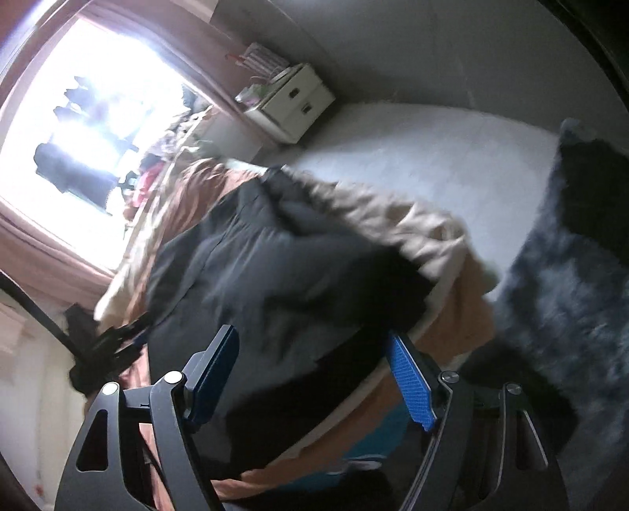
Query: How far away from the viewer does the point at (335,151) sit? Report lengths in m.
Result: About 1.316 m.
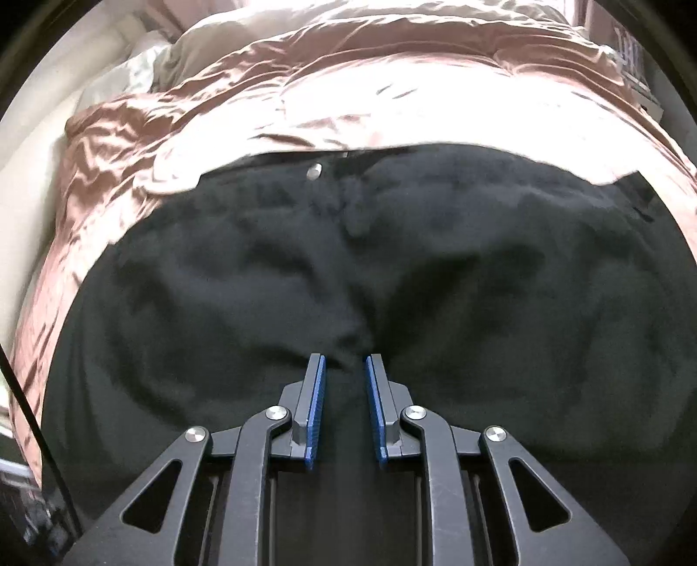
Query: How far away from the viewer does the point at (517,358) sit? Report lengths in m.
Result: About 0.116 m.
